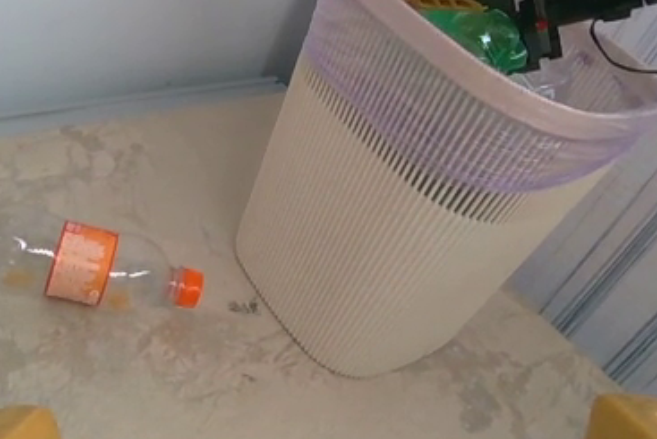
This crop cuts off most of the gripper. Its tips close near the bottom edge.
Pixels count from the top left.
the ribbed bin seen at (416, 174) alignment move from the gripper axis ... 67 millimeters to the right, 134 millimeters down
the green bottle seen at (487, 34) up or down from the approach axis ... down
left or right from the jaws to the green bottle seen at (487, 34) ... right
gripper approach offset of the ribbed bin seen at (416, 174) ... 354 millimeters
